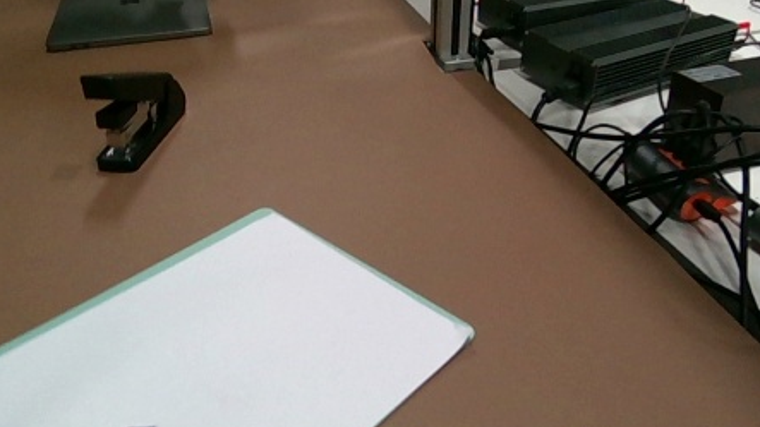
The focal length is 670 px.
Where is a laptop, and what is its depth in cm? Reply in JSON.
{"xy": [163, 4], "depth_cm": 98.6}
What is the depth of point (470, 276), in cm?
48.5
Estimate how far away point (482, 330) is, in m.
0.441
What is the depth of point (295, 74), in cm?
79.5
